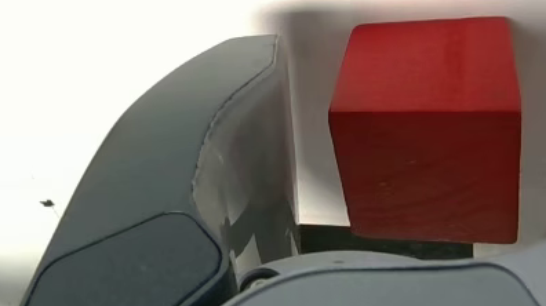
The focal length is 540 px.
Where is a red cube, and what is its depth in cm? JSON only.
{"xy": [433, 128], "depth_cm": 11.4}
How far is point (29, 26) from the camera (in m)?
0.18
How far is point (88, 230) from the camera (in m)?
0.07
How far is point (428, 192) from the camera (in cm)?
12.3
